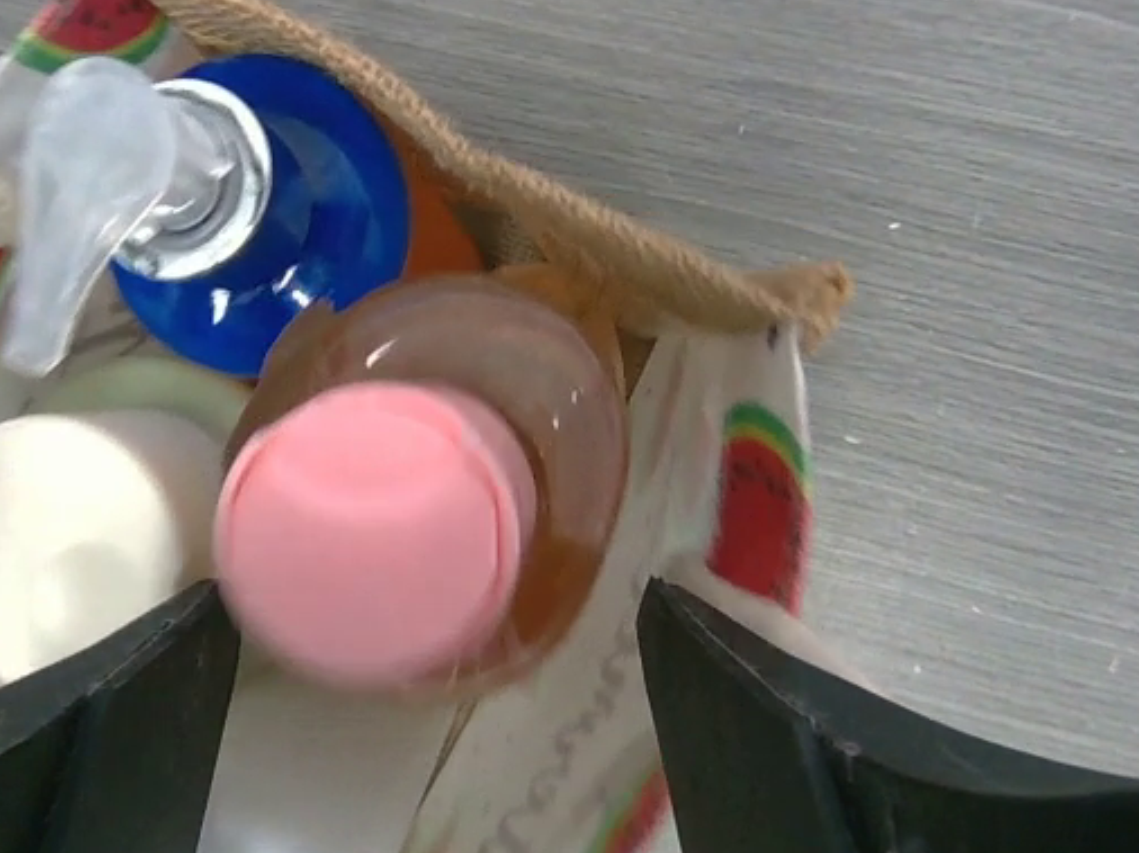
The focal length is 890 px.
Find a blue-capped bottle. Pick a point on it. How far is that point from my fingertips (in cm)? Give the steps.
Where the fingertips would meet: at (436, 602), depth ≈ 14.9 cm
Blue-capped bottle: at (244, 194), depth ≈ 12.6 cm
Ahead = object depth - fingertip depth = 12.6 - 14.9 = -2.3 cm
Right of the fingertips ≈ -2.7 cm
Down from the fingertips ≈ -6.1 cm
Distance = sqrt(ahead^2 + right^2 + down^2) = sqrt((-2.3)^2 + (-2.7)^2 + (-6.1)^2) = 7.1 cm
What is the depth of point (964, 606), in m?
0.270
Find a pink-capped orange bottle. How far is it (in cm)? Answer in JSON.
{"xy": [424, 485], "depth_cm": 9.5}
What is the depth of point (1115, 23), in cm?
24.4
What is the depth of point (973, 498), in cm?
26.5
